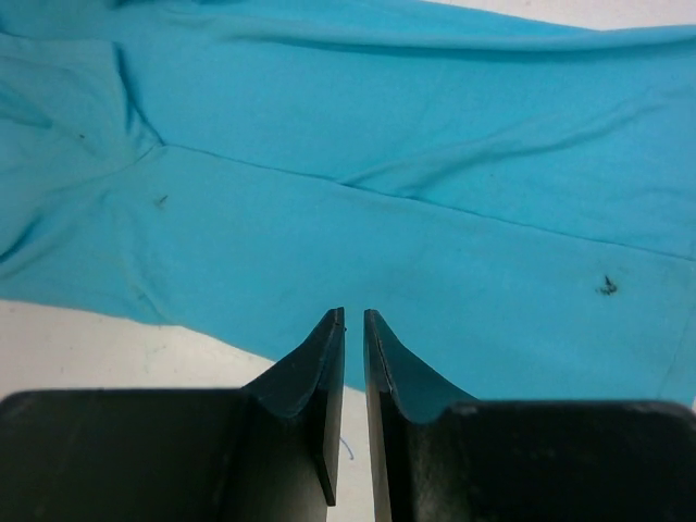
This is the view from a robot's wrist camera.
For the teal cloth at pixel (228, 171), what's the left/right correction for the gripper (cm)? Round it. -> Left 9 cm.
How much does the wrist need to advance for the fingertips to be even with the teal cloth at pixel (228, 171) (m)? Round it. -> 0.17 m.
